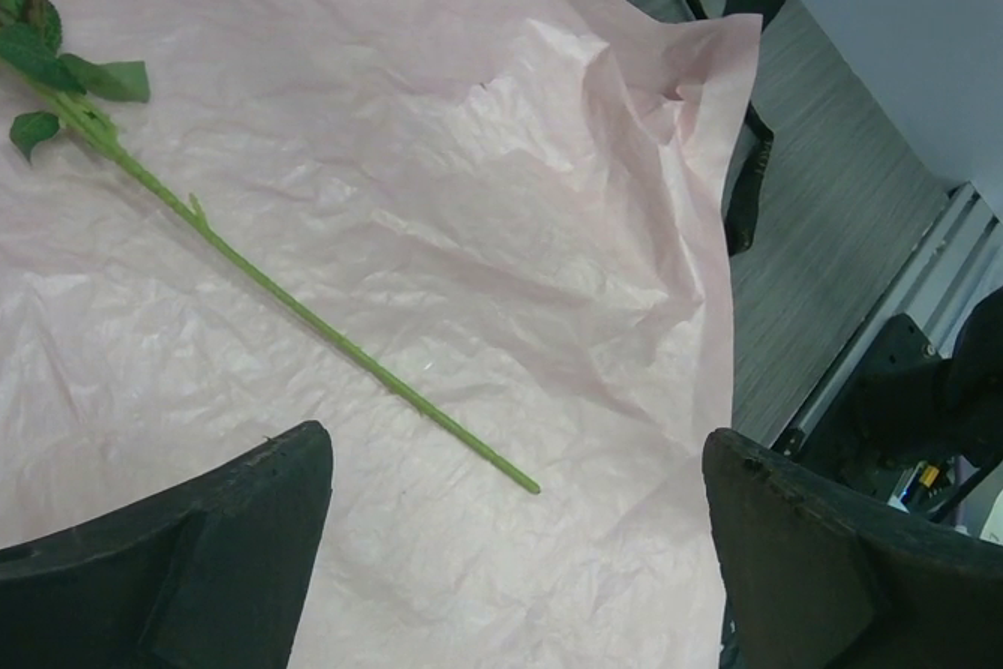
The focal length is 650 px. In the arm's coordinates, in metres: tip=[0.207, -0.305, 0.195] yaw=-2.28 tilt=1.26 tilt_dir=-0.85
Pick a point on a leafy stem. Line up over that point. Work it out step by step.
Leafy stem: at (117, 78)
Spot straight below the gripper: (364, 525)
Gap right in the image: about -0.133 m
Gap up in the image: about 0.184 m
Image right, in the arm's axes = (cos(yaw), sin(yaw)) = (cos(-2.28), sin(-2.28)) = (-0.651, -0.759)
Image up, in the arm's axes = (-sin(yaw), cos(yaw)) = (0.759, -0.651)
Move = gap right * image right + gap up * image up = -0.133 * (-0.651, -0.759) + 0.184 * (0.759, -0.651) = (0.226, -0.019) m
Target = tip + move = (0.207, -0.305) + (0.226, -0.019) = (0.433, -0.324) m
Length of the move = sqrt(0.226^2 + (-0.019)^2) = 0.227 m
Already lined up (within 0.02 m)? 0.227 >= 0.02, so no
